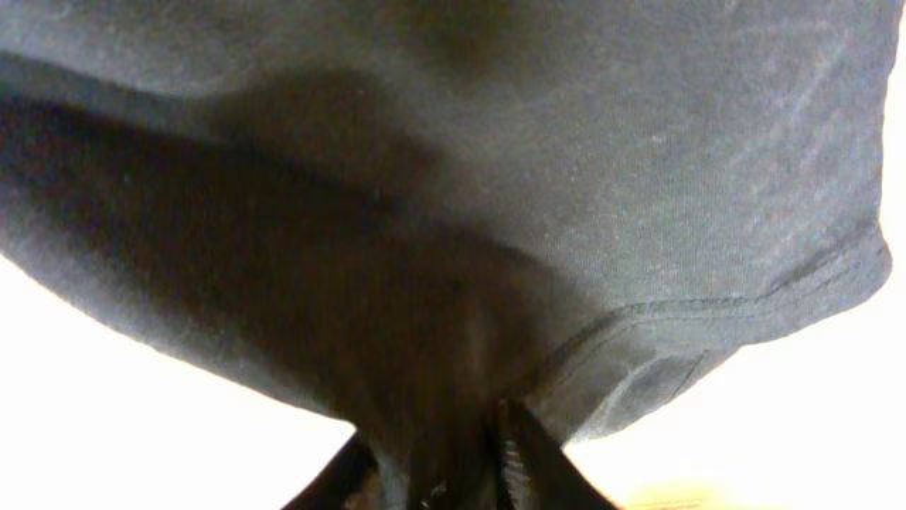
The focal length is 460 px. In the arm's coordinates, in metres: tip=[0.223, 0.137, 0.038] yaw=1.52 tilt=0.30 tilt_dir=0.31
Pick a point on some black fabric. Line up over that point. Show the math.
Black fabric: at (429, 210)
Going straight down, the gripper lands at: (432, 280)
Gap right in the picture ≈ 0.000 m
Gap up in the picture ≈ 0.019 m
Picture right, in the arm's axes = (cos(yaw), sin(yaw)) = (cos(1.52), sin(1.52)) = (0.051, 0.999)
Picture up, in the arm's axes = (-sin(yaw), cos(yaw)) = (-0.999, 0.051)
Move = gap right × picture right + gap up × picture up = 0.000 × (0.051, 0.999) + 0.019 × (-0.999, 0.051) = (-0.019, 0.001) m
Goal = tip + move = (0.223, 0.137) + (-0.019, 0.001) = (0.204, 0.138) m
Length of the move = √((-0.019)² + 0.001²) = 0.019 m
Lined up already (within 0.02 m)? 0.019 < 0.02, so yes
